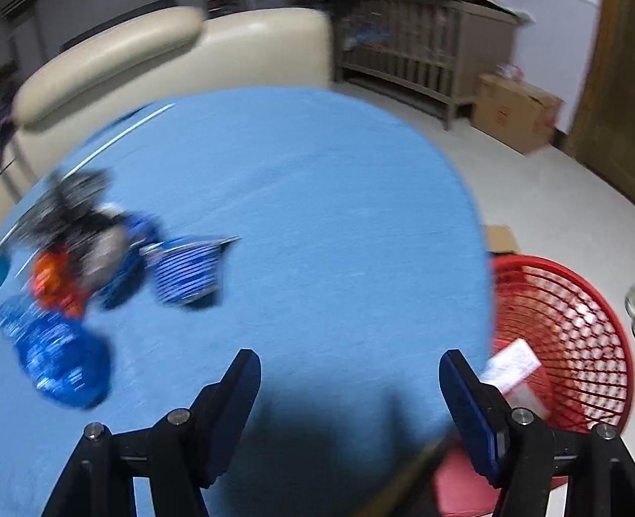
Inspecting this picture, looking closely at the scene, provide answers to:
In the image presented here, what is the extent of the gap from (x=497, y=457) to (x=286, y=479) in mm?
130

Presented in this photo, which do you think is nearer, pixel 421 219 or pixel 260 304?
pixel 260 304

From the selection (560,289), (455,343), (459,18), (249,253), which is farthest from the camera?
(459,18)

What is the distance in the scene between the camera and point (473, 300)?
0.209 meters

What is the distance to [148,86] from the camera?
0.594 meters

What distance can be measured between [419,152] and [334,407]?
30.7cm

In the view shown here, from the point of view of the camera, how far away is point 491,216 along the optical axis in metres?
1.169

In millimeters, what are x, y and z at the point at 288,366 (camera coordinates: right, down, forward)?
(-19, 68, 190)

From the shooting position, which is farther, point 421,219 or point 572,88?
point 572,88

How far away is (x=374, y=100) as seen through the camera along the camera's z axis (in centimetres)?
207.8

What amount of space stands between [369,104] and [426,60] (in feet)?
5.144

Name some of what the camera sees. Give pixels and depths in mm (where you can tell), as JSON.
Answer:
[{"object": "cream sofa", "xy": [170, 61], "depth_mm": 584}, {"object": "flat white carton", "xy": [510, 364], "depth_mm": 320}, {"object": "red mesh basket", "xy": [576, 310]}, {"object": "wooden crib", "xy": [425, 57], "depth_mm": 1560}, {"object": "blue tablecloth", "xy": [297, 209], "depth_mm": 293}, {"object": "crumpled blue wrapper", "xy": [61, 367]}]

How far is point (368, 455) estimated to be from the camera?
14.8 cm

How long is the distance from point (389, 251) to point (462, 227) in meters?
0.078

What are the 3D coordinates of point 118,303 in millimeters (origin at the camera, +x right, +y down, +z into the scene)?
(-178, 37, 235)

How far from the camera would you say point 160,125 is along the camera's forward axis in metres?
0.525

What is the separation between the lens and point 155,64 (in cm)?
57.0

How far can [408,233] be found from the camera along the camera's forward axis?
10.22 inches
